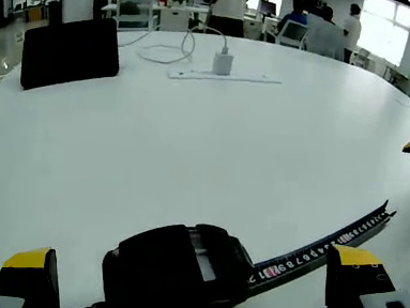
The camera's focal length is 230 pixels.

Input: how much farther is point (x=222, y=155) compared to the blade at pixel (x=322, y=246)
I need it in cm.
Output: 9.2 centimeters behind.
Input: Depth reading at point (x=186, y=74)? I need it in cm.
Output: It's 48.0 centimeters away.
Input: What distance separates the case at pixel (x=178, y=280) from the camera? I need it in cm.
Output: Maybe 8.9 centimeters.
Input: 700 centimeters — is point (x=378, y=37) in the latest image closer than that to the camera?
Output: Yes.
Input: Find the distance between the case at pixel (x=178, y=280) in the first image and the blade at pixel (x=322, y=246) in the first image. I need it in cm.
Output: That's roughly 16.9 centimeters.
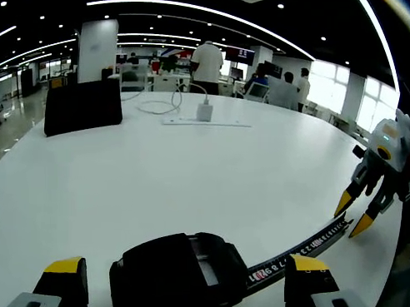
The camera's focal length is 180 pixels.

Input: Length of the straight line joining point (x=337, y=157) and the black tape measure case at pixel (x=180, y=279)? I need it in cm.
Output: Estimated: 64.9 centimeters.
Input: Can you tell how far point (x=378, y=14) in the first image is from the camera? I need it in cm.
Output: Point (x=378, y=14) in the first image sits about 338.6 centimeters away.
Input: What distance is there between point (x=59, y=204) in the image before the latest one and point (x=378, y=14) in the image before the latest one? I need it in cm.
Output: Best guess: 622.8 centimeters.
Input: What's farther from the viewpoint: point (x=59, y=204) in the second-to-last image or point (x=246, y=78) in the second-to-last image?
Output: Point (x=246, y=78) in the second-to-last image is further.
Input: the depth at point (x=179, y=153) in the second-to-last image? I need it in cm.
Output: Looks like 27.5 centimeters.
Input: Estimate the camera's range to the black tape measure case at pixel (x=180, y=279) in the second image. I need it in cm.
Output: About 6.4 centimeters.
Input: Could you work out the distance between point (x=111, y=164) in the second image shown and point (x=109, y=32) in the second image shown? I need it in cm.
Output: Somewhere around 535.9 centimeters.
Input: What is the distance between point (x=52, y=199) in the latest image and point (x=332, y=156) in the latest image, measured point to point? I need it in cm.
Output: 72.1 centimeters
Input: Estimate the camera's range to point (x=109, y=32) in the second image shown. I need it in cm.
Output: The depth is 355.2 centimeters.
